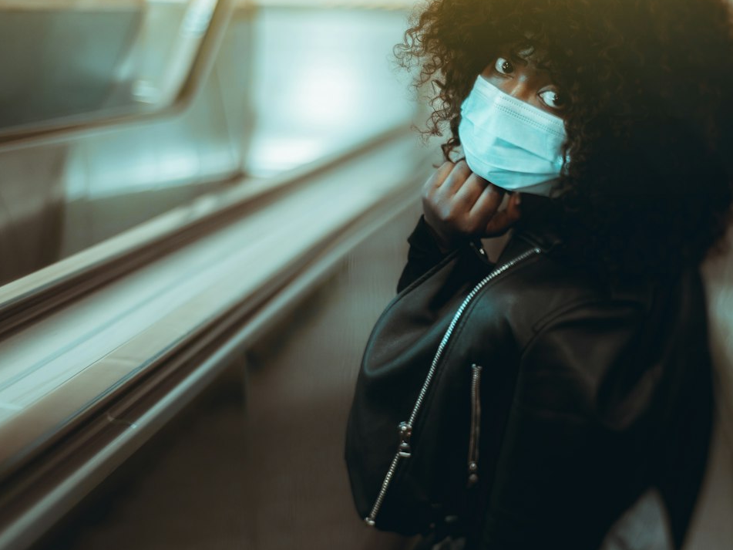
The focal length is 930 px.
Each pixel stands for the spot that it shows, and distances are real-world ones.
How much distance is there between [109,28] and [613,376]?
3144mm

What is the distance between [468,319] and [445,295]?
0.15 ft

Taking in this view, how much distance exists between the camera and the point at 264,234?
1.91 metres

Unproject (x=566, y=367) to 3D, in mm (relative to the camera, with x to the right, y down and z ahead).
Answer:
(177, 81, 815)

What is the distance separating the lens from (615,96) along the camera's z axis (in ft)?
2.50

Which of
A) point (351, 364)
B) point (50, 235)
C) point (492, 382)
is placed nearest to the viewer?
point (492, 382)

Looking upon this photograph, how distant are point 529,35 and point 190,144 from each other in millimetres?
3035

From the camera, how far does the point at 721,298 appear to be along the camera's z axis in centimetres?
355

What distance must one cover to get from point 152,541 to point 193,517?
139mm

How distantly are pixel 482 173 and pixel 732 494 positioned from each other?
2687 millimetres

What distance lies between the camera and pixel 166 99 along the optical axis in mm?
3806

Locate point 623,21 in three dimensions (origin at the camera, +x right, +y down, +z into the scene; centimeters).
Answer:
(21, -21, 76)

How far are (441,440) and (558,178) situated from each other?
0.26m

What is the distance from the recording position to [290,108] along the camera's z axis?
5.20 metres

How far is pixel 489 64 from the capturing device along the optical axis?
82 cm

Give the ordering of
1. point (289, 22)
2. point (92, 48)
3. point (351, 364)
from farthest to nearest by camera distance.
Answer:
point (289, 22), point (92, 48), point (351, 364)

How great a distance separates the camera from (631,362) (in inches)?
35.1

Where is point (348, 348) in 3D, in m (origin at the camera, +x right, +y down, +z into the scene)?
(-0.03, 0.13, 1.68)

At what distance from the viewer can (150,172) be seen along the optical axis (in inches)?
121

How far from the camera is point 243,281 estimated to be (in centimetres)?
144

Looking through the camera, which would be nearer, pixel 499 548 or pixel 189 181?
pixel 499 548

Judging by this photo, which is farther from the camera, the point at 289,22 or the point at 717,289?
the point at 289,22
